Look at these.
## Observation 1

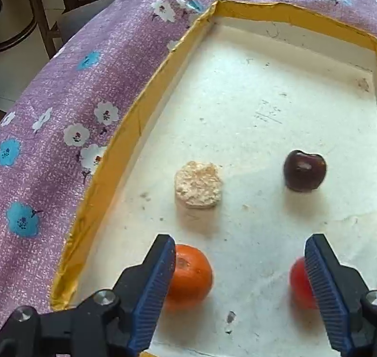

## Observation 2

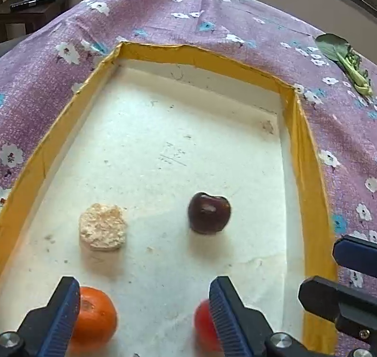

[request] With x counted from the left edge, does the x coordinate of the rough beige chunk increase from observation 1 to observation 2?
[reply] no
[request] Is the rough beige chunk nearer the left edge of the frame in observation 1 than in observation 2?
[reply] no
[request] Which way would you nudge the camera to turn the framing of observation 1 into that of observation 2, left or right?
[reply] right
